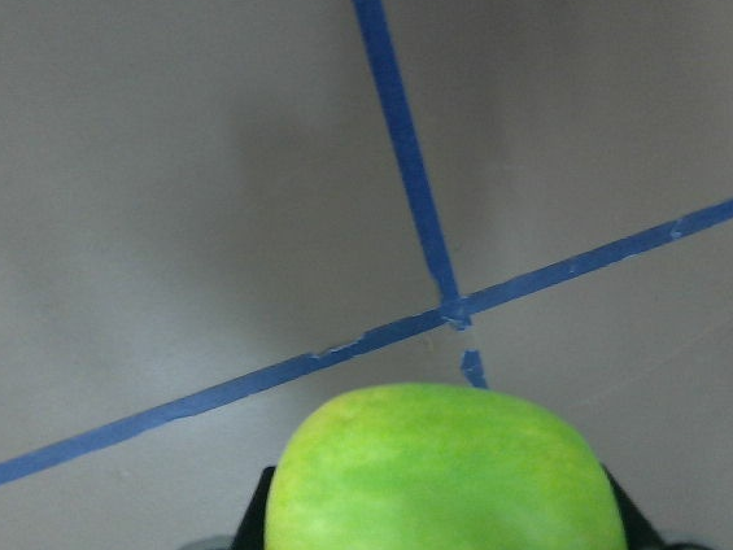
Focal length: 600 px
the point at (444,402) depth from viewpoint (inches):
5.7
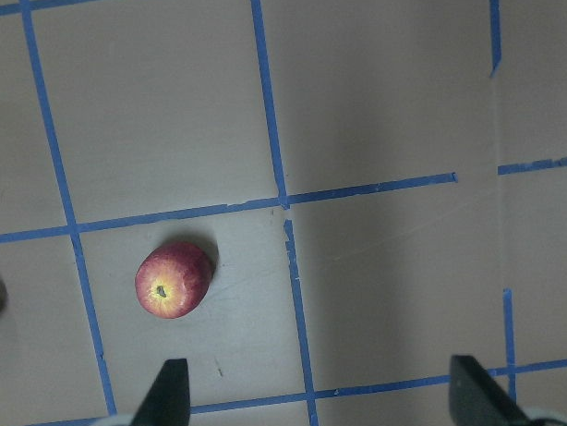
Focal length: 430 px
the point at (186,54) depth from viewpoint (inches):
17.8
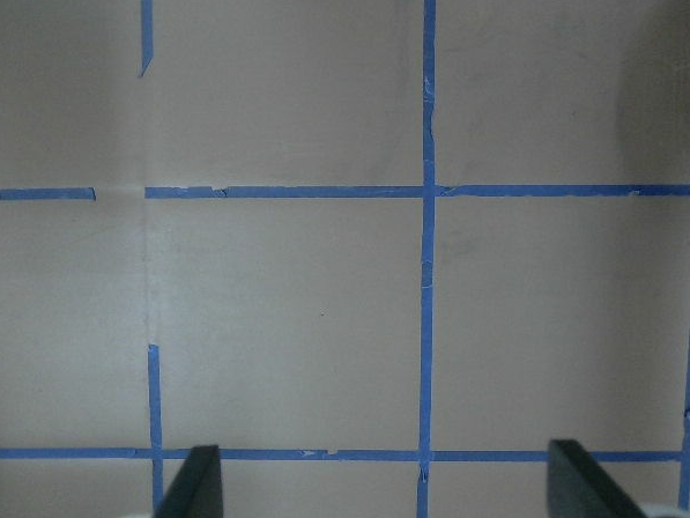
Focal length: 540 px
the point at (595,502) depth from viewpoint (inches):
4.6
